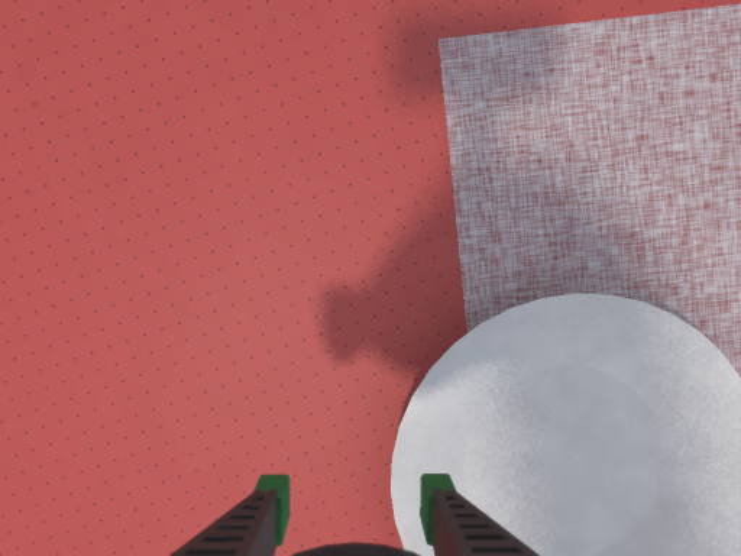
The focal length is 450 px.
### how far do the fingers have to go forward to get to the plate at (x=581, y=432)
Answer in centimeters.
12.3 centimeters

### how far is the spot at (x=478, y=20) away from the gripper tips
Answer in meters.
0.268 meters

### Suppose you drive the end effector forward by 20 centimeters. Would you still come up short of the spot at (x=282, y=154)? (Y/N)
N

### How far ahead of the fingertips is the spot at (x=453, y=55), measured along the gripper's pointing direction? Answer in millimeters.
118 millimeters

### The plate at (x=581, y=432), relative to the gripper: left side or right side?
right

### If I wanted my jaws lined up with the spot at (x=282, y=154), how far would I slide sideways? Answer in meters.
0.045 meters left

